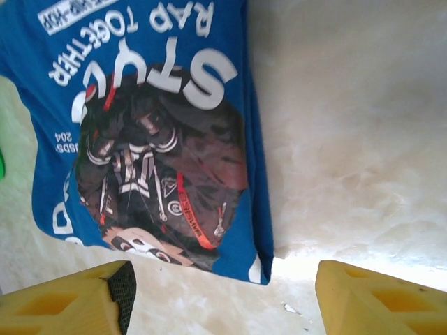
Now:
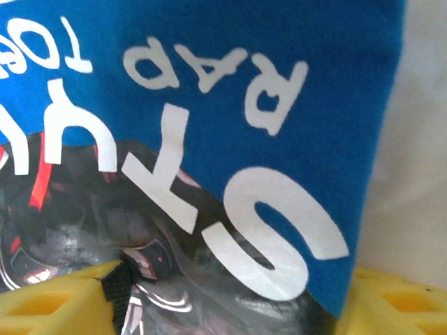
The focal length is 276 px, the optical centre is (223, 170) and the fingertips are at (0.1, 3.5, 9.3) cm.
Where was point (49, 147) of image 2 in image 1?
[116, 79]
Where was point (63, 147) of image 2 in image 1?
[122, 77]
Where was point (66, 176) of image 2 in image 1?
[121, 91]
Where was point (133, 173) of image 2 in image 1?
[152, 77]
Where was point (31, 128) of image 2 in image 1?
[108, 71]
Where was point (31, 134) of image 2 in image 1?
[108, 74]
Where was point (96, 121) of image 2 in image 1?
[138, 56]
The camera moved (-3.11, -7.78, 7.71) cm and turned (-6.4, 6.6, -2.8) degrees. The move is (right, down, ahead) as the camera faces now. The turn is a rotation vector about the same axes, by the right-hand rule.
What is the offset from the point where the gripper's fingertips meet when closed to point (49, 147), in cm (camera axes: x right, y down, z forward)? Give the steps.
Match in image 1: (116, 79)
Lens distortion: small
Without the rotation = (116, 79) rotated by (6.4, -6.6, 2.8) degrees = (77, 31)
Disparity in y = 31 − 147 = -116 px
Pixels from centre = 31 − 170 = -139 px
Depth = (focal length × move down − pixels from centre × move ahead) / disparity = (276 × (-7.78) − (-139) × 7.71) / (-116) = (-2147.28 − (-1071.69)) / (-116) = -1075.59 / (-116) = 9.3 cm
Right of the camera = (x − centre x) × depth / focal length = (49 − 223) × 9.3 / 276 = -5.9 cm
Down from the camera = (y − centre y) × depth / focal length = (147 − 170) × 9.3 / 276 = -0.8 cm
From the fingertips = (right, down, depth) − fingertips = (-5.9, -0.8, 9.3) − (0.1, 3.5, 9.3) = (-6.0, -4.3, 0.0) cm
Is that point where the fingertips would close? no
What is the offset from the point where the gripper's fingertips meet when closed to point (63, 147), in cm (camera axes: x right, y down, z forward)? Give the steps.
Match in image 1: (122, 77)
Lens distortion: small
Without the rotation = (122, 77) rotated by (6.4, -6.6, 2.8) degrees = (84, 29)
Disparity in y = 29 − 147 = -118 px
Pixels from centre = 29 − 170 = -141 px
Depth = (focal length × move down − pixels from centre × move ahead) / disparity = (276 × (-7.78) − (-141) × 7.71) / (-118) = (-2147.28 − (-1087.11)) / (-118) = -1060.17 / (-118) = 9.0 cm
Right of the camera = (x − centre x) × depth / focal length = (63 − 223) × 9.0 / 276 = -5.2 cm
Down from the camera = (y − centre y) × depth / focal length = (147 − 170) × 9.0 / 276 = -0.8 cm
From the fingertips = (right, down, depth) − fingertips = (-5.2, -0.8, 9.0) − (0.1, 3.5, 9.3) = (-5.3, -4.3, -0.3) cm
Is that point where the fingertips would close? no
